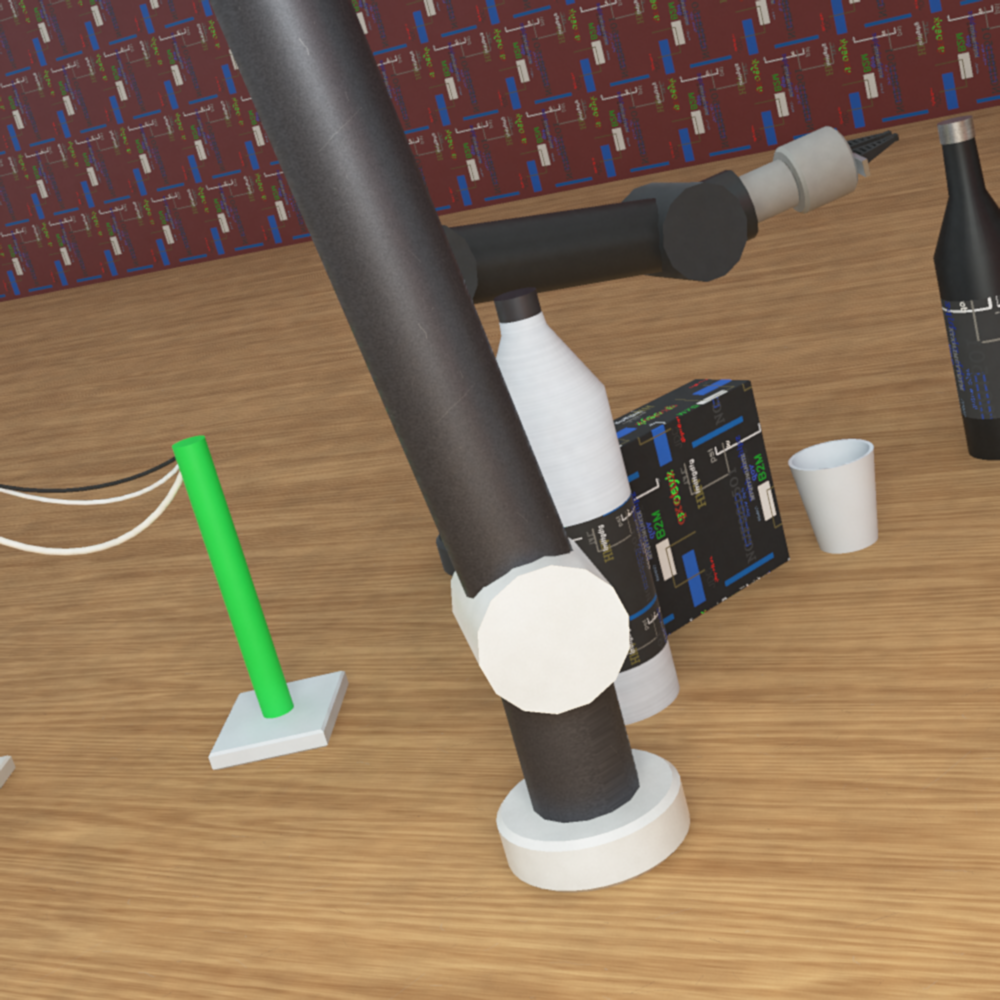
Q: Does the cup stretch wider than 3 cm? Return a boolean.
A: True
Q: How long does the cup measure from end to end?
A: 10 cm.
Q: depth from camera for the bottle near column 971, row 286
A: 139 cm.
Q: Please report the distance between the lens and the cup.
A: 130 cm.
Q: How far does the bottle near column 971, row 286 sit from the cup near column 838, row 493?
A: 24 cm.
